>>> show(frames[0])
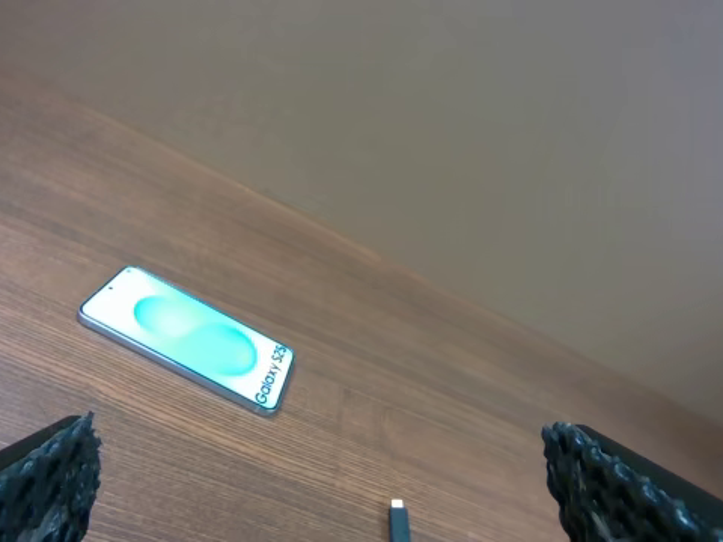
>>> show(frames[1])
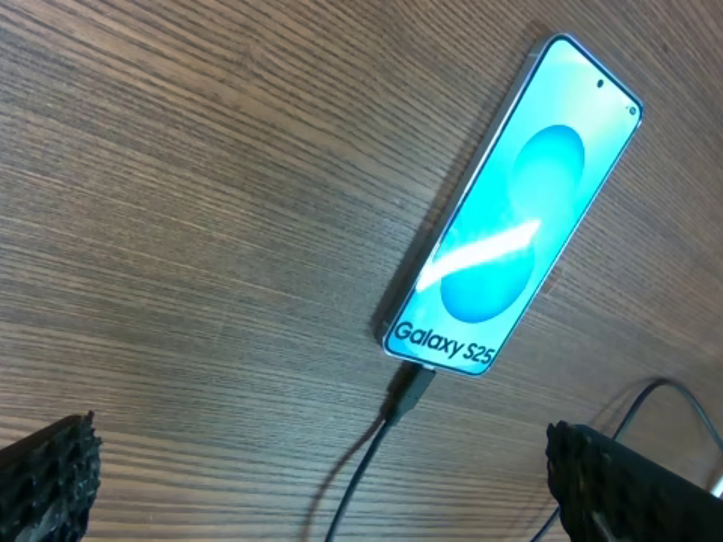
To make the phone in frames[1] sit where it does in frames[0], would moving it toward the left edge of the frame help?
yes
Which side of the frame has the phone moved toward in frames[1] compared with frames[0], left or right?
right
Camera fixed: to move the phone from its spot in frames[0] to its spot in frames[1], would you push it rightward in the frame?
yes
